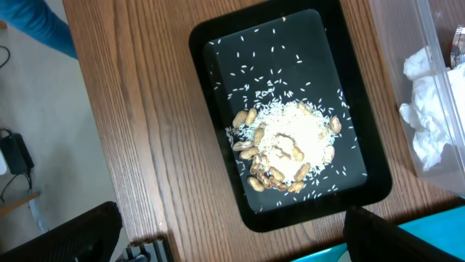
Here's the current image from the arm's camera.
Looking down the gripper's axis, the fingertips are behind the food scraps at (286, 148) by 197 mm.
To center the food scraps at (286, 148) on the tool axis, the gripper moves 70 mm to the right and 84 mm down.
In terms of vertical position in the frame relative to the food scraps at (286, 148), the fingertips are further down.
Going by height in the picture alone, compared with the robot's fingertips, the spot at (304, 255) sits lower.
